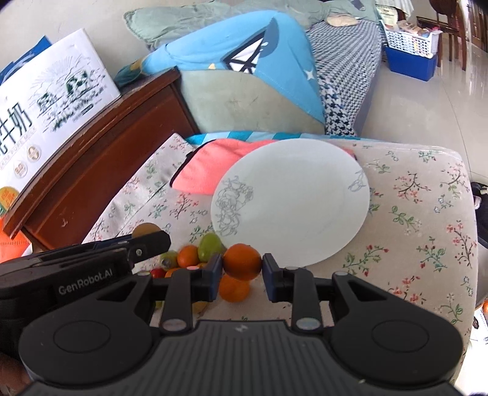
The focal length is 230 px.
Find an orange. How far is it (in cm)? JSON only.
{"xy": [243, 264], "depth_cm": 13.4}
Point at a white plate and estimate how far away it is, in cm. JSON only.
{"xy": [293, 199], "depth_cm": 28.6}
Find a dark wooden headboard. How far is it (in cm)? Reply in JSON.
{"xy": [66, 197], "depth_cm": 32.9}
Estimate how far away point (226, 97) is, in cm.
44.1
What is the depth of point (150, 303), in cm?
7.9
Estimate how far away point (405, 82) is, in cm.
103.8
